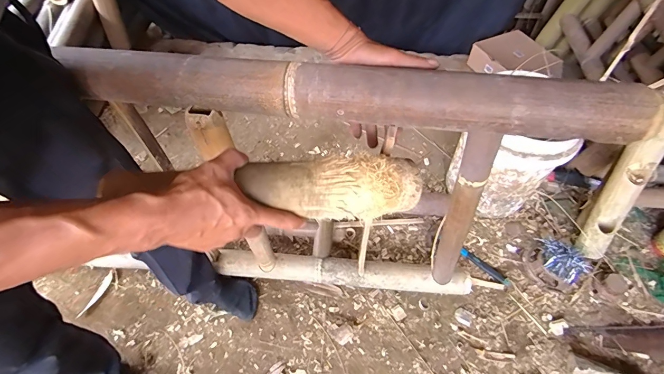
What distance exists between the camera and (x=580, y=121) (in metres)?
0.391

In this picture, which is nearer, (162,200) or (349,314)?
(162,200)

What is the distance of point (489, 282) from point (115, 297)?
1.116 meters

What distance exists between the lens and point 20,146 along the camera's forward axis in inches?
16.36

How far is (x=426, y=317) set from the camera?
96.6 centimetres

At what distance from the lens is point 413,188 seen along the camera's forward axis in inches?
17.48

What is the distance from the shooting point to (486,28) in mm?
1734

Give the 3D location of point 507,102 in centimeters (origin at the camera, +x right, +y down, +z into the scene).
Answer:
(20.3, -9.8, 39.8)

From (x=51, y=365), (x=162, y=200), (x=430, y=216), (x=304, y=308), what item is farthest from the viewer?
(x=430, y=216)

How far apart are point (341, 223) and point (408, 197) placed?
71.5cm

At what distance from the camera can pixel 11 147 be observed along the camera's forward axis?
0.407m

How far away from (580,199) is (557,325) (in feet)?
1.568

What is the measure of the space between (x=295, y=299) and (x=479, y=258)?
0.576m

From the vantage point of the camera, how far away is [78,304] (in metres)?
1.004

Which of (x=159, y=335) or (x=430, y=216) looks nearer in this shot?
(x=159, y=335)

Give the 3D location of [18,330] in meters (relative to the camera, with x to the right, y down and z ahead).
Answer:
(-0.480, 0.219, 0.527)

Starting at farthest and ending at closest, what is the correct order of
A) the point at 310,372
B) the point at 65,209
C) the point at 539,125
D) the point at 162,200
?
the point at 310,372, the point at 539,125, the point at 162,200, the point at 65,209

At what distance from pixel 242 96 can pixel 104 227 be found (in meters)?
0.237

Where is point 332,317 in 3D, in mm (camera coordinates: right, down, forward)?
(1, 373, 984)

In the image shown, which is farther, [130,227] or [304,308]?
[304,308]

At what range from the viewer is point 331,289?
1.032 m

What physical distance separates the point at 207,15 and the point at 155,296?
3.674 ft

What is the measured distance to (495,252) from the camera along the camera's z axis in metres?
1.078
